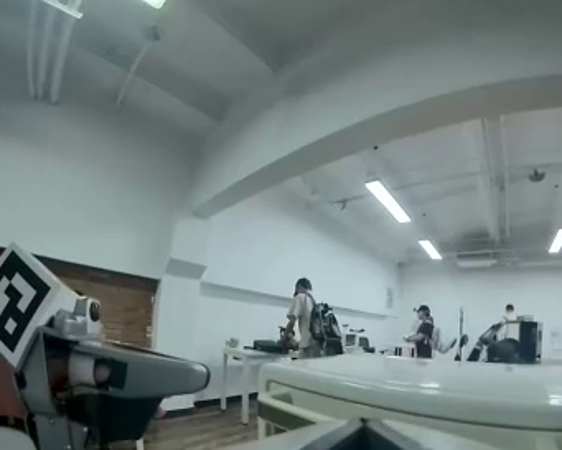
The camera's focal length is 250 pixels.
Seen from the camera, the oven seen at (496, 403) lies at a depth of 10.1 cm.
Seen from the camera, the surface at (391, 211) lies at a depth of 343.8 cm.
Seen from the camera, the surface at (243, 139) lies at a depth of 237.3 cm.
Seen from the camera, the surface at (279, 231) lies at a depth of 376.4 cm.
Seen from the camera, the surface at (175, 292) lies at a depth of 272.6 cm.
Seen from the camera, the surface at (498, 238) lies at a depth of 398.5 cm.
